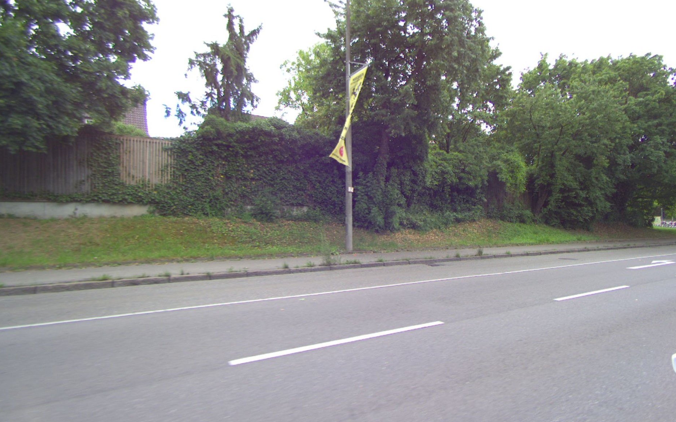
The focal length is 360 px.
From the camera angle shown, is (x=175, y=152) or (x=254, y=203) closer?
(x=175, y=152)

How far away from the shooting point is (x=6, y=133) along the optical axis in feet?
31.6

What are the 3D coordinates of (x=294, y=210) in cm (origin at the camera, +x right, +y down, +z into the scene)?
(-204, -2, 1691)

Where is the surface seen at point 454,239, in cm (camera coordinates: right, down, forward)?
(596, 141, 1817)

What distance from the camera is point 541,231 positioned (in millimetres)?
23536

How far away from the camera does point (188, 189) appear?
47.5ft

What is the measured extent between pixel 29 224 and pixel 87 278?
545 cm

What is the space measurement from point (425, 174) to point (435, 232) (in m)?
3.07

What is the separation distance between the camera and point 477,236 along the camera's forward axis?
19736 mm

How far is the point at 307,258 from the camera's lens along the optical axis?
11.9m

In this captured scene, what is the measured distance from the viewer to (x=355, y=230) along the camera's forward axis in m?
16.6

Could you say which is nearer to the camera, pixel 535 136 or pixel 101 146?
pixel 101 146

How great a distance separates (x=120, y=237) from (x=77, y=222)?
1.68 m

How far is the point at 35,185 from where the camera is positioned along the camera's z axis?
1220 centimetres

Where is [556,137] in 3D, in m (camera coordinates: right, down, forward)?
(14.08, -4.56, 22.87)

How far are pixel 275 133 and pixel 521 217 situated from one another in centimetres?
1846

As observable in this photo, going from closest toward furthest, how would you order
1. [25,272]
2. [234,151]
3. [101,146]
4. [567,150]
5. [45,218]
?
1. [25,272]
2. [45,218]
3. [101,146]
4. [234,151]
5. [567,150]

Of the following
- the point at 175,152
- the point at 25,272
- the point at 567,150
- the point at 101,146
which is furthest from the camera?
the point at 567,150

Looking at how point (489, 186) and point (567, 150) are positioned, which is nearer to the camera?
point (489, 186)

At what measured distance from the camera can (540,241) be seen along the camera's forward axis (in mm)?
20825

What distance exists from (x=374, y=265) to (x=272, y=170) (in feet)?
23.8

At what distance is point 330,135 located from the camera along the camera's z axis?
673 inches

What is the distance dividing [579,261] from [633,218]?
2634 centimetres
